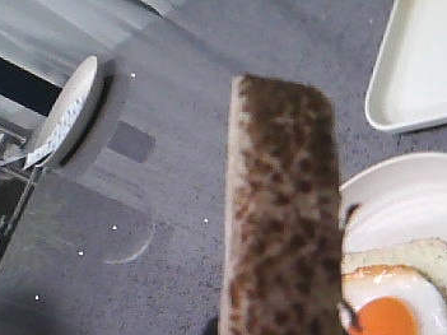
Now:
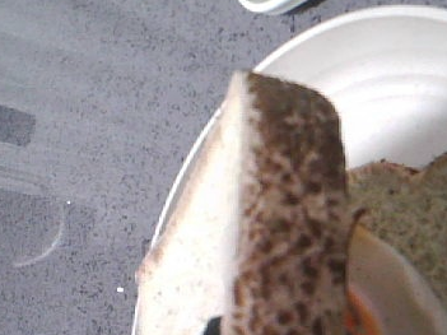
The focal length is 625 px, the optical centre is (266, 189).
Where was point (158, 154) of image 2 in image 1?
hidden
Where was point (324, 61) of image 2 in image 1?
[415, 173]
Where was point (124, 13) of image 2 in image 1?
hidden
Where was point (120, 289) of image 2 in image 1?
hidden
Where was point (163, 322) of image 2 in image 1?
hidden
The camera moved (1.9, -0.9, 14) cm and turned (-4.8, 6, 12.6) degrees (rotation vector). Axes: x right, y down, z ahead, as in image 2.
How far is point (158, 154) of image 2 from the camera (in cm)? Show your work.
Same point in image 1: hidden, so can't triangulate
Estimated depth ≈ 31.8 cm
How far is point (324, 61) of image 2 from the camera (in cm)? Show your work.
Same point in image 1: (415, 173)
Lens distortion: small
Without the rotation = (415, 173) rotated by (4.8, -6, -12.6) degrees = (336, 97)
Shift in y = 97 - 61 = 36 px
Pixels from centre = 97 - 189 = -92 px
Depth = (focal length * move down - pixels from centre * move ahead) / shift = (625 * (-0.9) - (-92) * 14) / 36 = (-562.5 - (-1288)) / 36 = 725.5 / 36 = 20.2 cm
